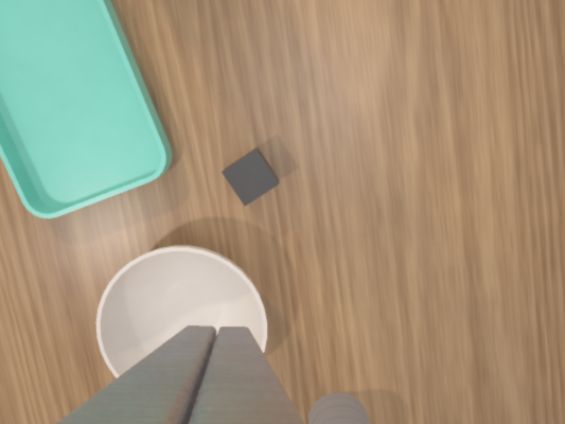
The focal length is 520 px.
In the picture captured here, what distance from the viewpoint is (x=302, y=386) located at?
1.522 ft

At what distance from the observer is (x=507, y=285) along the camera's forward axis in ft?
1.474

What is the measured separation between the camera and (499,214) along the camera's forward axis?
17.22 inches

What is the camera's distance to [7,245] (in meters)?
0.436

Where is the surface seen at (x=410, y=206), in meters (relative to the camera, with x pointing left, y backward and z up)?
(-0.108, -0.435, 0.005)

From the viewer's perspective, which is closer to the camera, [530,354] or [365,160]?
[365,160]

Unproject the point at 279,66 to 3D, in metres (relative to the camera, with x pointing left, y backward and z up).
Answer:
(0.003, -0.412, 0.117)

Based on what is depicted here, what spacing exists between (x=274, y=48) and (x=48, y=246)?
0.251m

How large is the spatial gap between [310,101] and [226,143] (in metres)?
0.077

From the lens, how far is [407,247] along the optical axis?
0.442m

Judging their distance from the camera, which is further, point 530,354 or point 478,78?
point 530,354

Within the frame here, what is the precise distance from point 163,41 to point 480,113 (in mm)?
262

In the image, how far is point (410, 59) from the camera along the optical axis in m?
0.413

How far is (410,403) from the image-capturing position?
468 mm

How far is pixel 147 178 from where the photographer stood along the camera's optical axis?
1.322 feet

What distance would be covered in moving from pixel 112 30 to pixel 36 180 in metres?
0.140
